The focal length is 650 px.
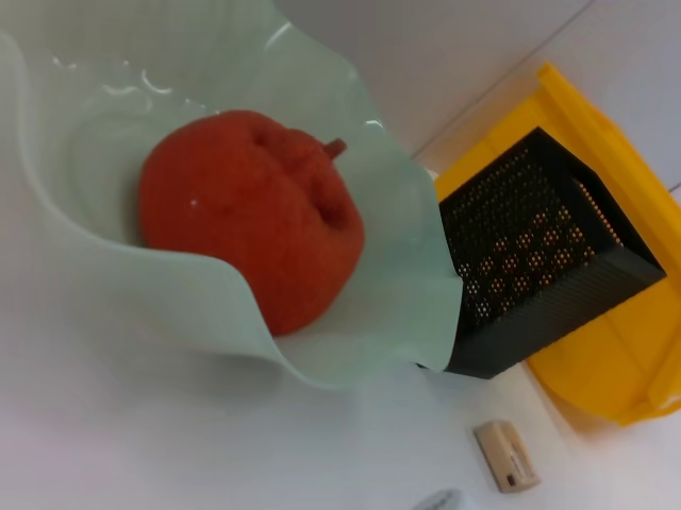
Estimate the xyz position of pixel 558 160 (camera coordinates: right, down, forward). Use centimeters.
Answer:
(10.1, -4.4, 29.3)

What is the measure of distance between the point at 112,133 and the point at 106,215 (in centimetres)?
4.5

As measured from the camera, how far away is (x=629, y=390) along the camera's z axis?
1.223ft

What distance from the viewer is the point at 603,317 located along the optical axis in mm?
387

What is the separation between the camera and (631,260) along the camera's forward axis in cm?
28.7

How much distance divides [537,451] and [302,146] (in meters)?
0.233

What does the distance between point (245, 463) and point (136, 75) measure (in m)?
0.171

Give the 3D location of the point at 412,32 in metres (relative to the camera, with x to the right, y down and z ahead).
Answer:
(0.047, -0.136, 0.390)

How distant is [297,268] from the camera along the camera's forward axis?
0.697 ft

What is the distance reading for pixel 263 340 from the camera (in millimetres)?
160

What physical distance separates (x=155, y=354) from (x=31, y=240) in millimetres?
51

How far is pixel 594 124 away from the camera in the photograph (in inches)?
15.71

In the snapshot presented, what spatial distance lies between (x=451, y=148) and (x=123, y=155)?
31.2 cm

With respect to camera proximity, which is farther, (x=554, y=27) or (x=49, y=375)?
(x=554, y=27)

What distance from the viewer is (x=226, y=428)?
0.684 ft

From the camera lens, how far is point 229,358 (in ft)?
0.747

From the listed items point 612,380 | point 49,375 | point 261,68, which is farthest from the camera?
point 612,380

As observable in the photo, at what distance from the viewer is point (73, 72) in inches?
9.99

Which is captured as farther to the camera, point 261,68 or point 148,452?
point 261,68

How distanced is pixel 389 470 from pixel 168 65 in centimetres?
19.5

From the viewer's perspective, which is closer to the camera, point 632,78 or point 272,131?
point 272,131

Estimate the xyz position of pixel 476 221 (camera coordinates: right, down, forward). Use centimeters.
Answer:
(6.9, -1.8, 31.5)

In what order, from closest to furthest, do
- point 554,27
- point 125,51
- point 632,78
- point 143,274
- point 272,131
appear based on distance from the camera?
1. point 143,274
2. point 272,131
3. point 125,51
4. point 554,27
5. point 632,78
